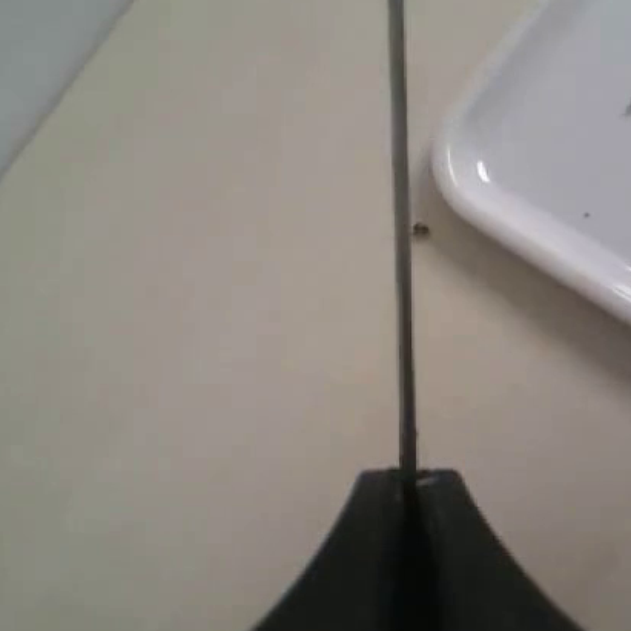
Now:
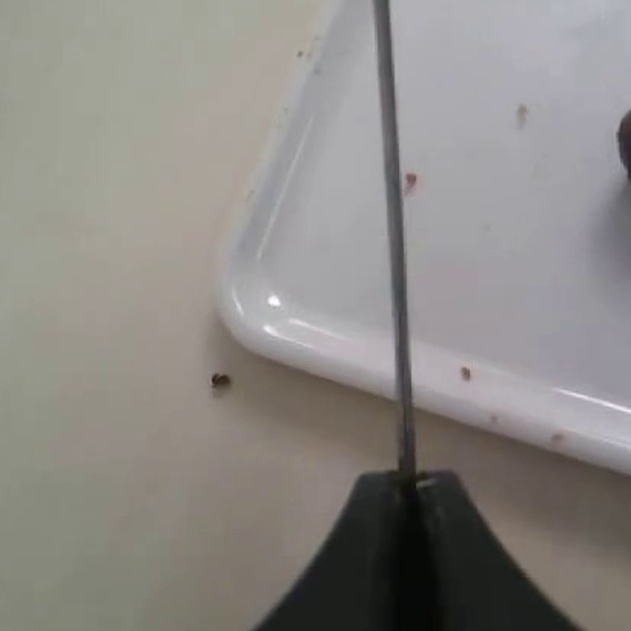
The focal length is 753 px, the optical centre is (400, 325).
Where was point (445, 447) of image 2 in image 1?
[601, 339]
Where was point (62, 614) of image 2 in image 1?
[236, 374]
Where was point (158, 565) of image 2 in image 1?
[328, 360]
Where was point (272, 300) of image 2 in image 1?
[481, 171]
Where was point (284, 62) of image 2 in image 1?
out of view
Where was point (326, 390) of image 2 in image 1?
[507, 262]
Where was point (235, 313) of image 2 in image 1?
[447, 173]
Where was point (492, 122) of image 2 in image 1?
out of view
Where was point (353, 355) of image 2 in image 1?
[543, 240]
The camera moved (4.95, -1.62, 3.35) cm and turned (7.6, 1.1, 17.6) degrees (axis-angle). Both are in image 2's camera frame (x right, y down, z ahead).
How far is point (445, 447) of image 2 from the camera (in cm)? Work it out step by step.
Same point in image 1: (601, 339)
Lens distortion: small
Corrected for the turn = (601, 339) rotated by (-7.6, -1.1, -17.6) degrees = (597, 378)
Parallax in x = 597 - 445 = 152 px
Pixels from centre = 597 - 400 = 197 px
Depth = (focal length · move right - pixels from centre · move ahead) / parallax = (753 · 4.95 - 197 · 3.35) / 152 = (3727.35 - 659.95) / 152 = 3067.4 / 152 = 20.2 cm
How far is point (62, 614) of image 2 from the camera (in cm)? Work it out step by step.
Same point in image 1: (236, 374)
Lens distortion: small
Corrected for the turn = (236, 374) rotated by (-7.6, -1.1, -17.6) degrees = (256, 526)
Parallax in x = 256 - 62 = 194 px
Pixels from centre = 256 - 400 = -144 px
Depth = (focal length · move right - pixels from centre · move ahead) / parallax = (753 · 4.95 - (-144) · 3.35) / 194 = (3727.35 - (-482.4)) / 194 = 4209.75 / 194 = 21.7 cm
